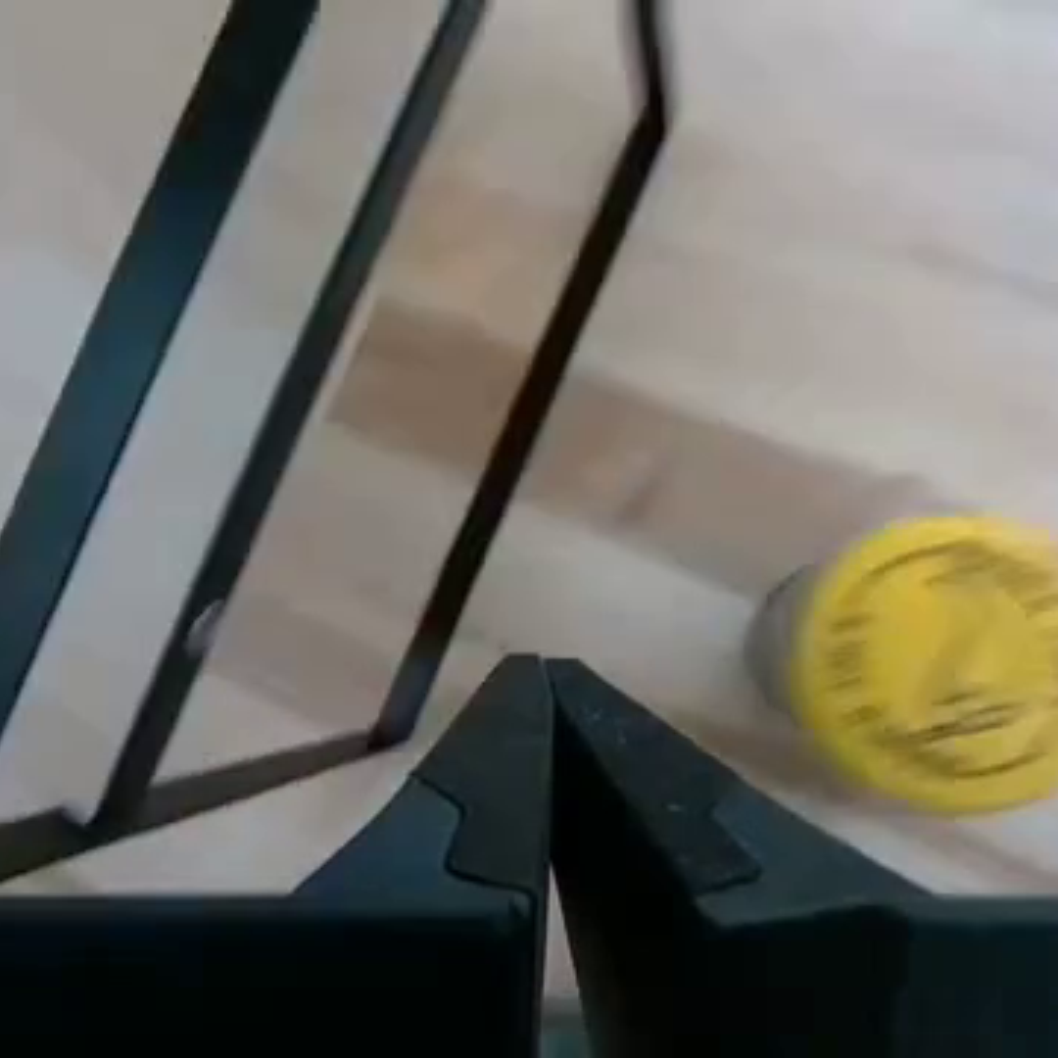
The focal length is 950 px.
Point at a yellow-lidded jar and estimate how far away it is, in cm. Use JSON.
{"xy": [944, 662], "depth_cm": 15.0}
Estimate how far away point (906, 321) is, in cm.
26.0
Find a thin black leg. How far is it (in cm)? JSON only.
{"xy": [512, 442], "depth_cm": 28.4}
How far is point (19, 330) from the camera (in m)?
0.329
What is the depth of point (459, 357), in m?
0.290
